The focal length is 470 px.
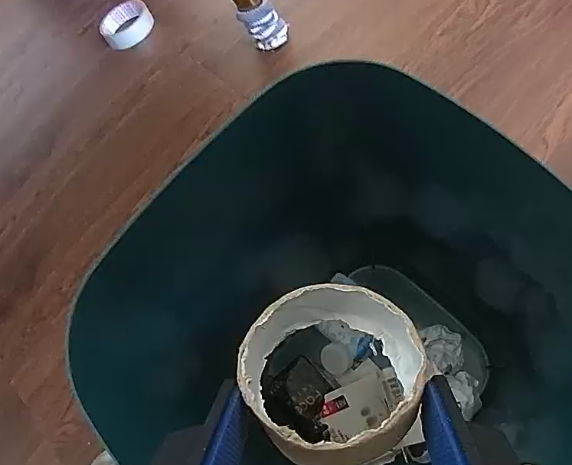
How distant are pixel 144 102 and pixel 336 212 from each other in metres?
0.398

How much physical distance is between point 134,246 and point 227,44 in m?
0.493

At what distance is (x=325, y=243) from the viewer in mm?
408

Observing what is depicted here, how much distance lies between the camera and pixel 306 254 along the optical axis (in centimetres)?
39.1

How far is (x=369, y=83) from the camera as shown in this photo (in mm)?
226

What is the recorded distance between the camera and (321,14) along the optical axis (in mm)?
615

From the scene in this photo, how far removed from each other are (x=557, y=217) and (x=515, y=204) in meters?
0.029

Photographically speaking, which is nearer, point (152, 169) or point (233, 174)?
point (233, 174)

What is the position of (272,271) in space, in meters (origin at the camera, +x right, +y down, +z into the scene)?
(-0.010, 0.030, 0.364)

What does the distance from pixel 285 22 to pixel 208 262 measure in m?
0.466

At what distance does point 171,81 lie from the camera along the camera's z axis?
2.077ft

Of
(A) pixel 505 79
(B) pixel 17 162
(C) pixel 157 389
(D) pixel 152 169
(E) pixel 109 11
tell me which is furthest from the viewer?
(E) pixel 109 11

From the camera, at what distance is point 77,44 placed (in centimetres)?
73.3

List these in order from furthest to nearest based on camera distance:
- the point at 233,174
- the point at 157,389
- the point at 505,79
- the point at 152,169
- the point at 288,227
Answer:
the point at 152,169 > the point at 505,79 > the point at 288,227 > the point at 157,389 > the point at 233,174

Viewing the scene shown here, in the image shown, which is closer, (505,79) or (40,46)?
(505,79)

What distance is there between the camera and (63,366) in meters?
0.520

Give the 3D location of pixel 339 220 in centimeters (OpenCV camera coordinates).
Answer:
(4.3, -1.0, 38.1)

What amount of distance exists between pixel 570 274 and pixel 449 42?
443 mm

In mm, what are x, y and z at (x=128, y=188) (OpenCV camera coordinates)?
(-204, -59, 583)

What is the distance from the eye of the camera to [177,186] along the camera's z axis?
222mm

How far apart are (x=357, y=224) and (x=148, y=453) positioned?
25.5cm

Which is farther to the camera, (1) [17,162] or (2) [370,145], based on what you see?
(1) [17,162]

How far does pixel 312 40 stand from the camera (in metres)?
0.601
